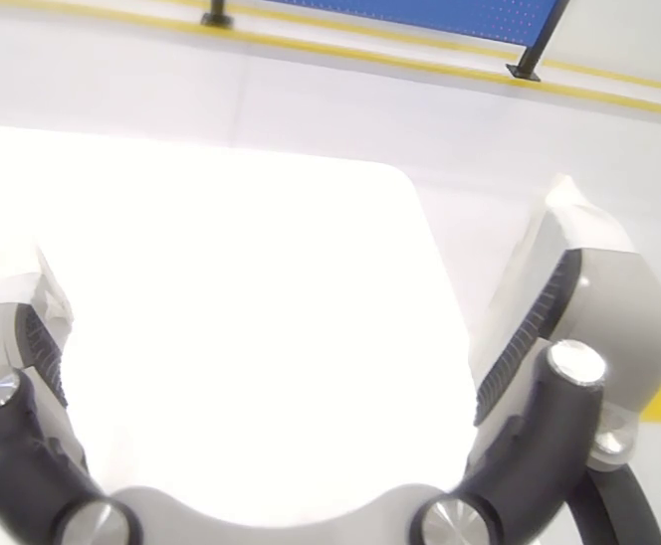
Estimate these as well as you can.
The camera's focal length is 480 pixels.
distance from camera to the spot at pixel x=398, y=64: 2.0 metres
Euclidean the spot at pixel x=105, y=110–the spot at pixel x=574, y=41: 2.1 metres
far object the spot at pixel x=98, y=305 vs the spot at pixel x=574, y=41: the spot at pixel x=574, y=41
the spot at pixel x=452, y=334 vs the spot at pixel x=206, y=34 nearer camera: the spot at pixel x=452, y=334
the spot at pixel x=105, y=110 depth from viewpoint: 1.5 metres
